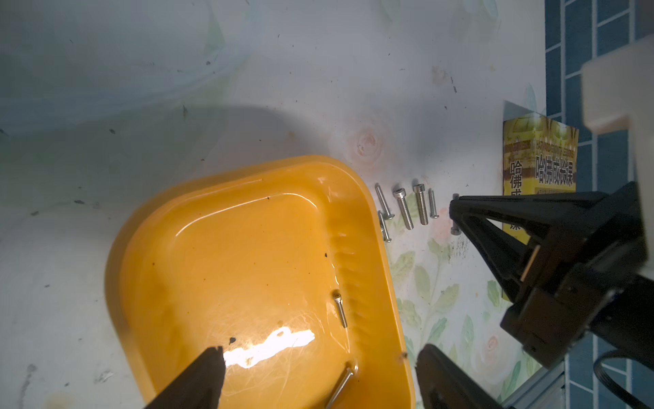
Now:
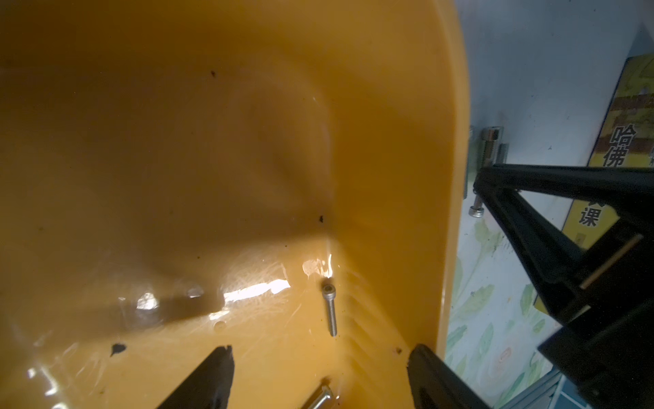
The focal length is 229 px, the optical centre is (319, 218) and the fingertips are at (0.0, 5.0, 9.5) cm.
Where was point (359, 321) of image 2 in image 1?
[360, 313]
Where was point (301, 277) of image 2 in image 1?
[320, 291]
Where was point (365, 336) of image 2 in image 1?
[366, 321]
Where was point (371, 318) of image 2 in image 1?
[367, 307]
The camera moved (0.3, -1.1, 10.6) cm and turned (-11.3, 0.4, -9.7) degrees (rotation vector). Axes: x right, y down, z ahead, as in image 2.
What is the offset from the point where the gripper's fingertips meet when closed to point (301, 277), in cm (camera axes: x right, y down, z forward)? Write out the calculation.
Match in image 1: (320, 291)
Lens distortion: small, but non-square pixels can throw off triangulation
Estimated depth ≈ 13.2 cm
Right of the camera ≈ -1.0 cm
Down from the camera ≈ 3.2 cm
From the fingertips = (right, down, depth) - fingertips = (-1.0, 3.2, 13.2) - (0.0, 5.0, 9.5) = (-1.0, -1.8, 3.7) cm
Would the fingertips close on that exact spot? no
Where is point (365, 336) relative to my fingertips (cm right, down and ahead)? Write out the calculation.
Match in image 1: (366, 321)
Lens distortion: small
Without the rotation = (366, 321) rotated by (11.3, -0.4, 9.7) degrees = (348, 276)
Parallax in y = 276 - 336 = -60 px
Pixels from centre = 276 - 218 = 58 px
Depth = (focal length × move down - pixels from centre × move ahead) / parallax = (229 × (-1.1) - 58 × 10.6) / (-60) = (-251.9 - 614.8) / (-60) = -866.7 / (-60) = 14.4 cm
Right of the camera ≈ 2.9 cm
Down from the camera ≈ 6.9 cm
From the fingertips = (right, down, depth) - fingertips = (2.9, 6.9, 14.4) - (0.0, 5.0, 9.5) = (2.9, 1.9, 4.9) cm
Would the fingertips close on that exact spot? no
